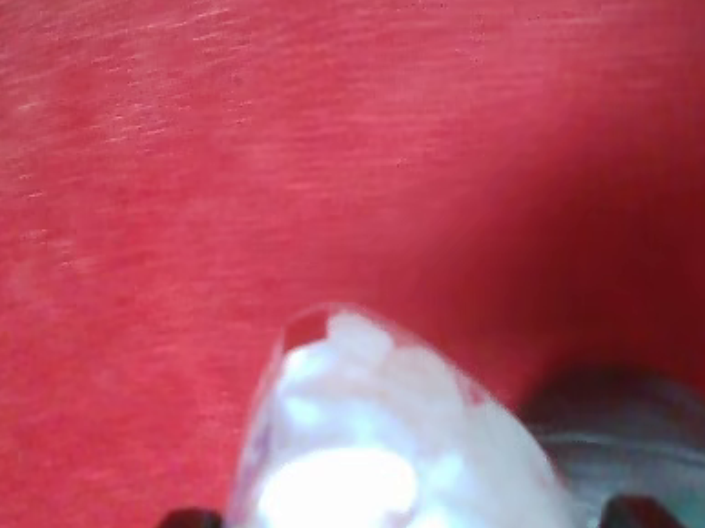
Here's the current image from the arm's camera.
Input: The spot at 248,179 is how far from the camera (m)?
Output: Close to 0.249 meters.
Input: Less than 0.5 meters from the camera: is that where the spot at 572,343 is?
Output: yes
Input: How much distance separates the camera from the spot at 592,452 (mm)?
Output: Estimated at 231 millimeters.
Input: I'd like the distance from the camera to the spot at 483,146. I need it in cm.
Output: 25.1 centimeters, roughly.
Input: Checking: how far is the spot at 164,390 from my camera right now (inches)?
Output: 10.3 inches or so.
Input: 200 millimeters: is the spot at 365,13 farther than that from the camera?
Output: yes
